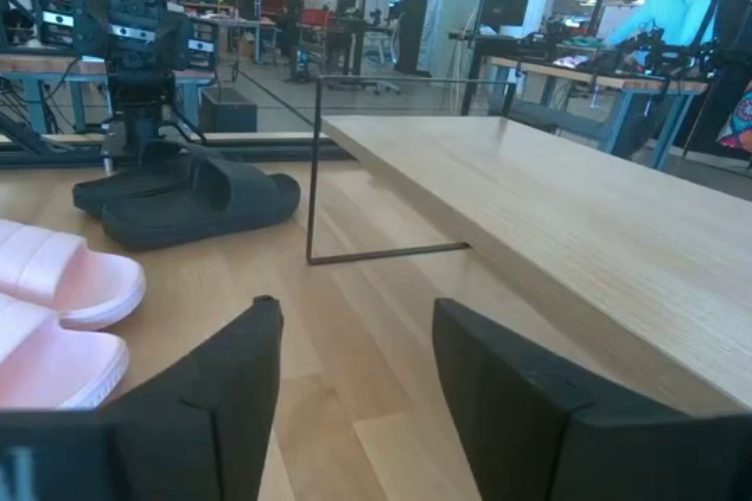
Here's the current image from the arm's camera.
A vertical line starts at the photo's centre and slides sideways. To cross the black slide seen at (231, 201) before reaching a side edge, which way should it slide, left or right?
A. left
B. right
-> A
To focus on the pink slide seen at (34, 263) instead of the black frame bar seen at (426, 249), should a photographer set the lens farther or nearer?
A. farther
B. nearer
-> B
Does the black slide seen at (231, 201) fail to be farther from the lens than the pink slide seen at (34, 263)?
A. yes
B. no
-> B
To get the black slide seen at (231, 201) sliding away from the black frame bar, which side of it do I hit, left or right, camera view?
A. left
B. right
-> B
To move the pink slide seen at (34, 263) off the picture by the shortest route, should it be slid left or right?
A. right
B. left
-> B
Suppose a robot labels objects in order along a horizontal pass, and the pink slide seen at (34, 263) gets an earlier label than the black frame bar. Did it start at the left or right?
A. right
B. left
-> B
